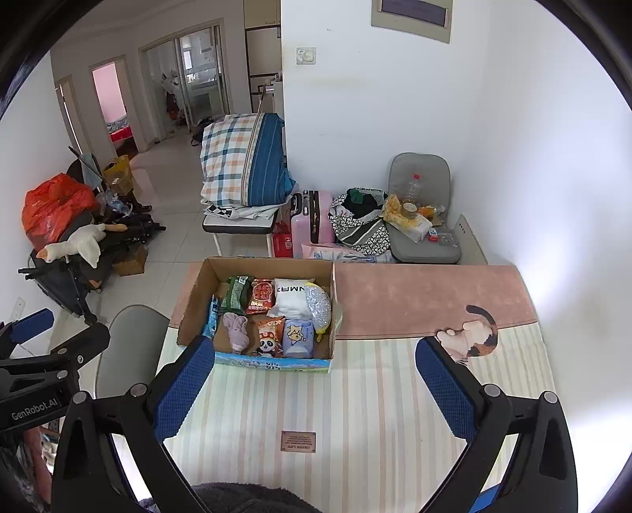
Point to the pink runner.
427,296

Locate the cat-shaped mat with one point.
474,332

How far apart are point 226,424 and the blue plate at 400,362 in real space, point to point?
The camera can't see the blue plate from here.

